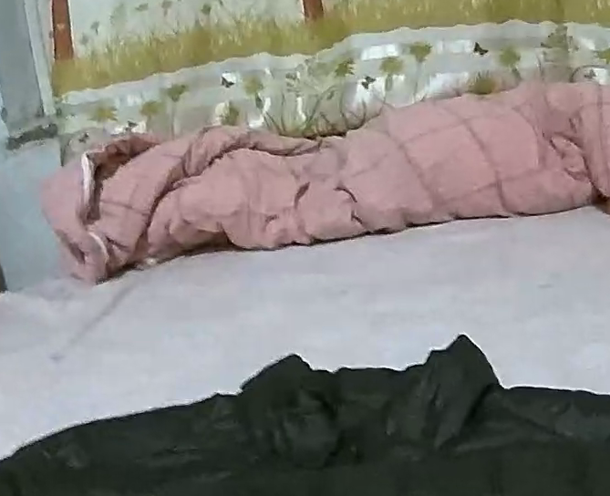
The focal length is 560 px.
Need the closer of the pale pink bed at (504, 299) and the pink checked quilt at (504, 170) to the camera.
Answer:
pale pink bed
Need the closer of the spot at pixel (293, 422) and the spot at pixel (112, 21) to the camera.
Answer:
spot at pixel (293, 422)
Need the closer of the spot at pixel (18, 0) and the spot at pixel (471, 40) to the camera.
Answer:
spot at pixel (471, 40)
